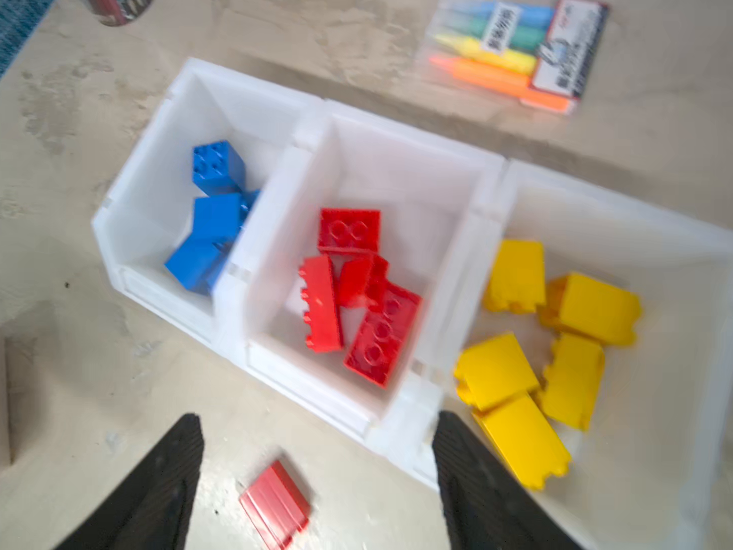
tool tip to the red bin near [390, 165]: 19 centimeters
